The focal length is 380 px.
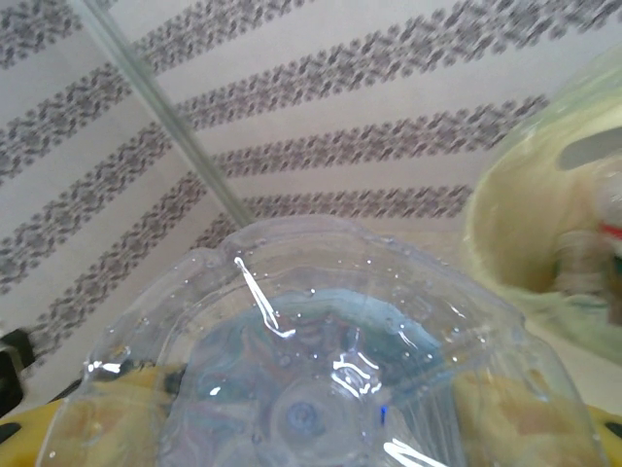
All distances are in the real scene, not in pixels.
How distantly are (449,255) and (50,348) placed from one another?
0.740 m

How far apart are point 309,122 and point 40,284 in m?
0.563

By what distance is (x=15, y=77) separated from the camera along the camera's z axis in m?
0.639

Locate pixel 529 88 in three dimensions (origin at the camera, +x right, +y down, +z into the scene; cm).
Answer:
(27.0, -18.5, 46.8)

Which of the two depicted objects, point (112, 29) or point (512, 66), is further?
point (112, 29)

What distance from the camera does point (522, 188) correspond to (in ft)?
1.080

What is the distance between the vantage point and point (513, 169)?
1.048ft

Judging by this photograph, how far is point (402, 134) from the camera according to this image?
23.96 inches

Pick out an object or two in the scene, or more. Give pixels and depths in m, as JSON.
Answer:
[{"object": "bin", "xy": [544, 244], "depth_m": 0.367}]

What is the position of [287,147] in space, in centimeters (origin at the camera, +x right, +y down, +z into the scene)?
(-4.8, -17.9, 75.9)

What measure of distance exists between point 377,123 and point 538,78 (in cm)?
23.1

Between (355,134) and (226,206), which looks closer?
(355,134)

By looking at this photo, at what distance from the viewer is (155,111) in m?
0.829

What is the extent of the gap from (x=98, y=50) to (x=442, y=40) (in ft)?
2.119

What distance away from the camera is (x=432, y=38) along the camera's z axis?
19.00 inches

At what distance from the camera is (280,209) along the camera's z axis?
36.51 inches

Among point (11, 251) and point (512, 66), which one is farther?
point (11, 251)

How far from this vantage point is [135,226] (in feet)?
2.652
